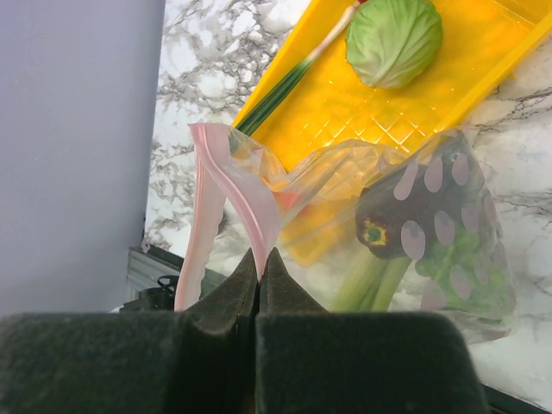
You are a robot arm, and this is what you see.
| the surface at x=455, y=91 camera depth | 14.9 inches |
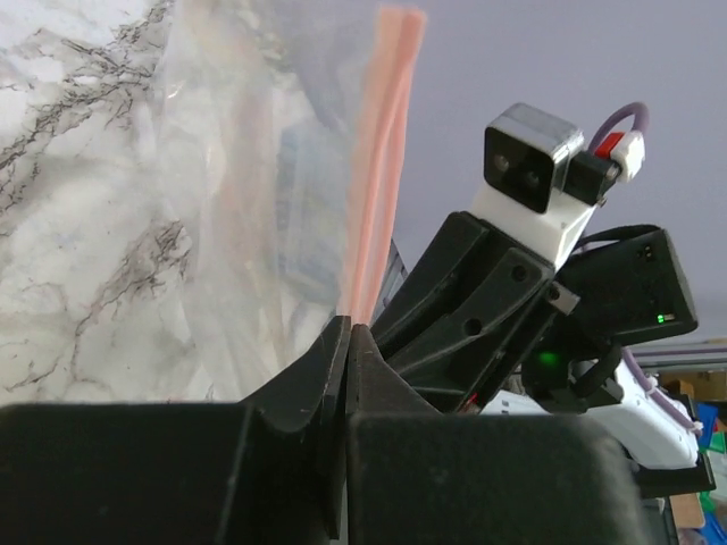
| the surface at x=661, y=182 camera depth | 22.6 inches |
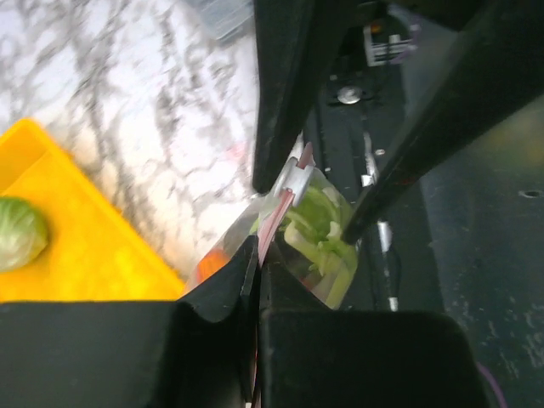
| the surface at x=194, y=18 camera depth | 21.6 inches |
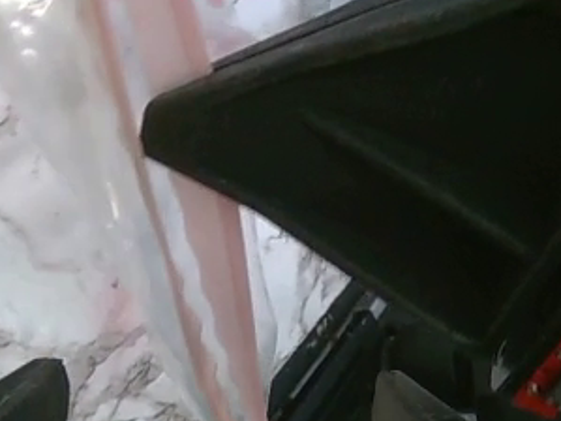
| the surface at x=293, y=0 camera depth | 20.4 inches |
